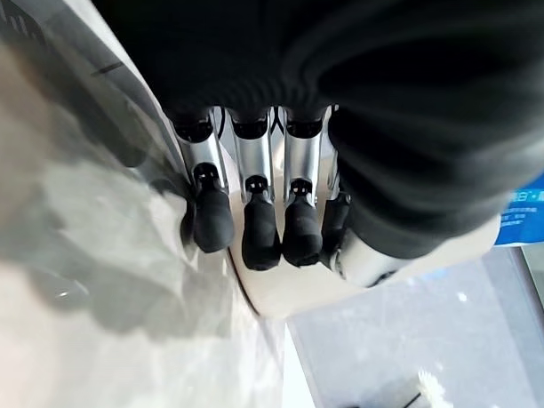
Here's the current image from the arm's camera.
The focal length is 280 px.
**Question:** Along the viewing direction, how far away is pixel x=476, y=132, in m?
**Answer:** roughly 0.047m

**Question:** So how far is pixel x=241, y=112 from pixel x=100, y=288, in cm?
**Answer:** roughly 7.4cm

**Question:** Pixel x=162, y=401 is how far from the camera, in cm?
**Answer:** roughly 7.3cm

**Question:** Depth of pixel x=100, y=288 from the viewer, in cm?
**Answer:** roughly 6.2cm

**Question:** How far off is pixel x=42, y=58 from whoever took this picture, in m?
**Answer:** roughly 0.070m

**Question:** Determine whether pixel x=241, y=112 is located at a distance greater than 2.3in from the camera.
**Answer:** yes

